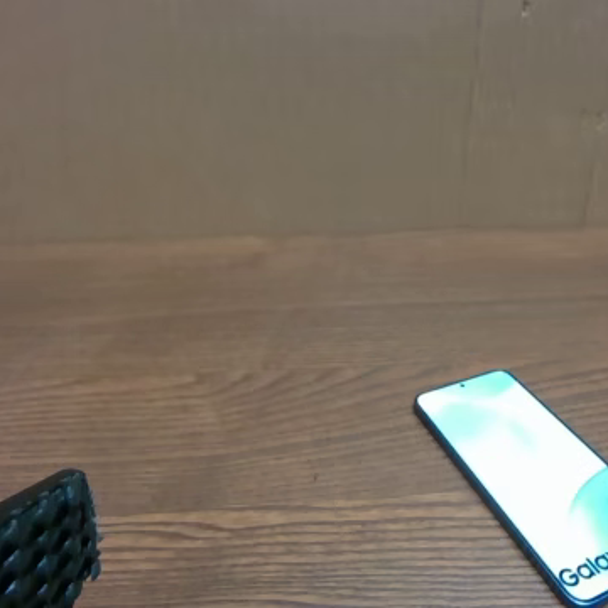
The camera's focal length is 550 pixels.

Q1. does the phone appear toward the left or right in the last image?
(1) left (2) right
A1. 2

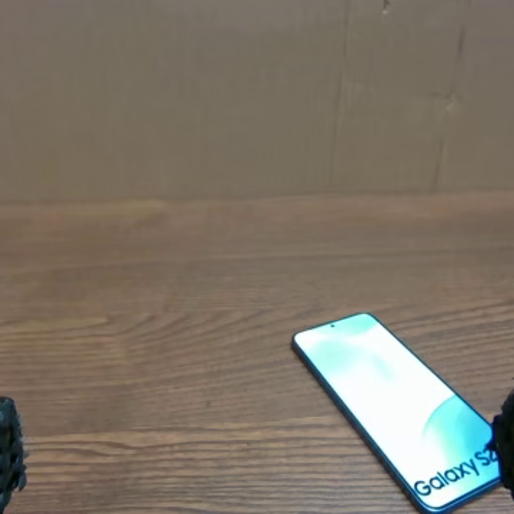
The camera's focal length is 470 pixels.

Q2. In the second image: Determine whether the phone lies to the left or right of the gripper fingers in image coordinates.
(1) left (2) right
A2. 2

